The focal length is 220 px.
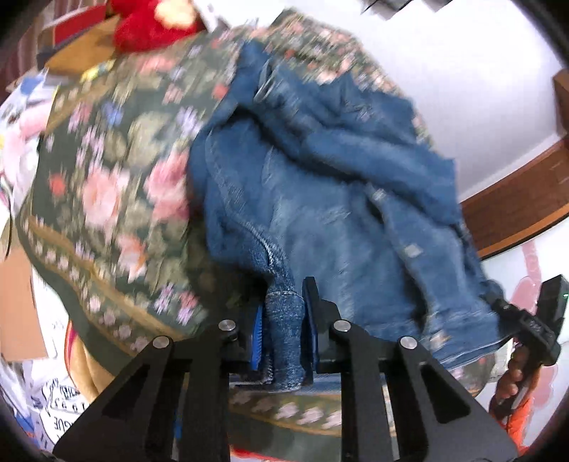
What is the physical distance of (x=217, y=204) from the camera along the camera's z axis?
0.14 m

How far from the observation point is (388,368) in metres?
0.06

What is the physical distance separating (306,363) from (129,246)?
0.13 meters

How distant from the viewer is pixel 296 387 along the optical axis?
74mm

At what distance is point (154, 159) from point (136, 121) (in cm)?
3.9

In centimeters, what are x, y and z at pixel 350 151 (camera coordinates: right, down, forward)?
(8.8, -10.4, 27.0)

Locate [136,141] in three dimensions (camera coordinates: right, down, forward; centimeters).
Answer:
(-11.4, -6.7, 12.9)

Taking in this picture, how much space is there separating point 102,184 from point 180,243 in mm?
79

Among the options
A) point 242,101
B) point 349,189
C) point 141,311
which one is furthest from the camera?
point 349,189

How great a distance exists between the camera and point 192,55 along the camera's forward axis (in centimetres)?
17.8

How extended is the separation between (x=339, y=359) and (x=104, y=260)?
0.500 feet

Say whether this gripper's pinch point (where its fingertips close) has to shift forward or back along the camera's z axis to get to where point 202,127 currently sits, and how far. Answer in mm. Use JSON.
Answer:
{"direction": "forward", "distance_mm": 37}

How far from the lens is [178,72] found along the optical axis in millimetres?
157

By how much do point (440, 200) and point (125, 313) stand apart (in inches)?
16.48

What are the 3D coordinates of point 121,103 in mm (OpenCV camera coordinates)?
(-135, -102, 118)

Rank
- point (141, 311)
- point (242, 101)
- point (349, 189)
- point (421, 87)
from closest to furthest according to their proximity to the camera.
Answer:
point (141, 311), point (242, 101), point (349, 189), point (421, 87)

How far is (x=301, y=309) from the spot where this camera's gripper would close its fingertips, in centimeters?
3.9

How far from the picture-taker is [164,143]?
0.14 meters

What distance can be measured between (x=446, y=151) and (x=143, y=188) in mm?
2204

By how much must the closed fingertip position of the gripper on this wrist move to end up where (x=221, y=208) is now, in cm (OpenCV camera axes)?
(-4.0, -4.8, 0.5)

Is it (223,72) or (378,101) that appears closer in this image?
(223,72)

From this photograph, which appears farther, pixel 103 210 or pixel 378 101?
pixel 378 101

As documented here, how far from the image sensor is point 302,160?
0.763 ft

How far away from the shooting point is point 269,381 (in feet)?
0.25

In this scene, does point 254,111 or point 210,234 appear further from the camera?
point 254,111

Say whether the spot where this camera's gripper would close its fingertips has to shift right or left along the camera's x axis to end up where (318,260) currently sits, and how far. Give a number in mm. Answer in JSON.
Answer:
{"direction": "right", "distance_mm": 28}

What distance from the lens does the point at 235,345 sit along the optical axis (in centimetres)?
6.9
